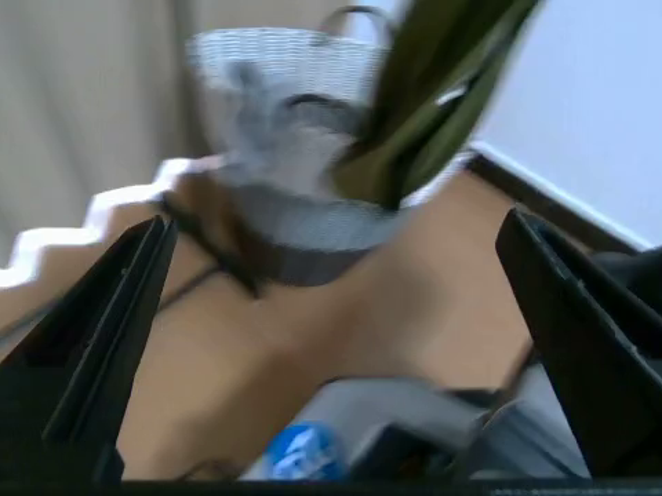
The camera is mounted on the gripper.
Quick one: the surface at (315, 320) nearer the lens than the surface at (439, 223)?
Yes
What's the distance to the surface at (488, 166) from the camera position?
139 cm
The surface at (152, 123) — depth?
101 cm
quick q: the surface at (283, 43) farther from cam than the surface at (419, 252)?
No
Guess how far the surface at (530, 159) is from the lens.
130 cm
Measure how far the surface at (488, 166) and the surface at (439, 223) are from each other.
27 cm
